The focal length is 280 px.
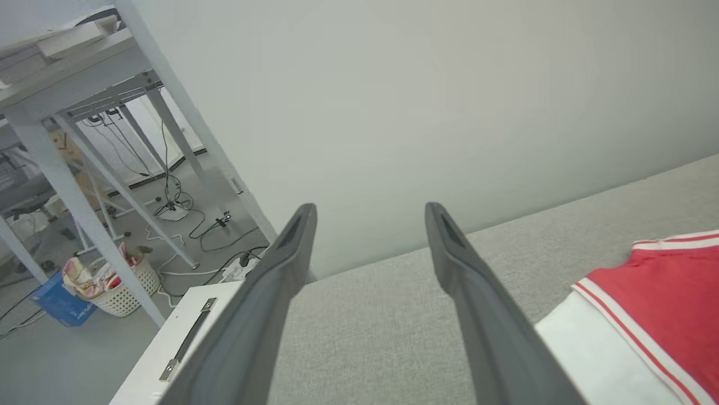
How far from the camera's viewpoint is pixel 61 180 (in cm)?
64.8

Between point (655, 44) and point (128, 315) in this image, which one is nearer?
point (655, 44)

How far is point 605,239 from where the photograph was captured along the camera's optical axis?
0.906 ft

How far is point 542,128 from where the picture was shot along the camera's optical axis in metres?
0.463

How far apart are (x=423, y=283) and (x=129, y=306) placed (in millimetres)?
1236

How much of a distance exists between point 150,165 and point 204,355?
279.6 cm

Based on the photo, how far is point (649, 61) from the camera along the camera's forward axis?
1.363 ft

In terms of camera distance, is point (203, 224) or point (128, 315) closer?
point (128, 315)

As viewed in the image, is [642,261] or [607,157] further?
[607,157]

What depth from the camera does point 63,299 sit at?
40.18 inches

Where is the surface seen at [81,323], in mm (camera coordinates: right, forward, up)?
(-1151, 1073, -542)

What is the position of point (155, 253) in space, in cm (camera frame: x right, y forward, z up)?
(-101.9, 134.6, -30.5)

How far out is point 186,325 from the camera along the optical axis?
0.644 meters

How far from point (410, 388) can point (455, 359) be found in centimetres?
4.5

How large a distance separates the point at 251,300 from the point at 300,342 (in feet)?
0.893

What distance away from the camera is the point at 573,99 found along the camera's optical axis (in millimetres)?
439

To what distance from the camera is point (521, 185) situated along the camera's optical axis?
1.708 ft

